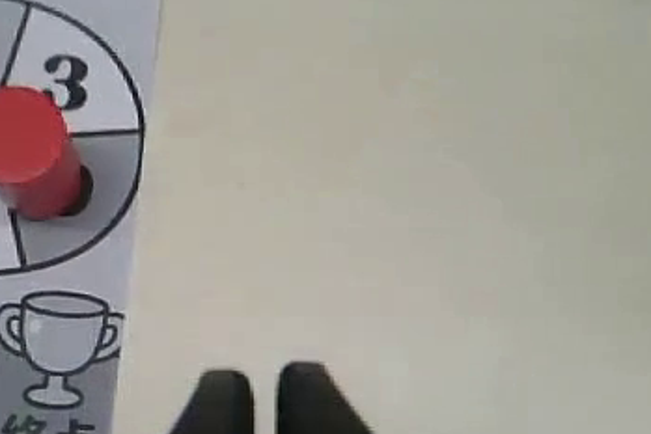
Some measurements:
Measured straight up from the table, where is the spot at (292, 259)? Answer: 0.000 m
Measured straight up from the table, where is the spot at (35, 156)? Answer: 0.057 m
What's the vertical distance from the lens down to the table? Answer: 0.355 m
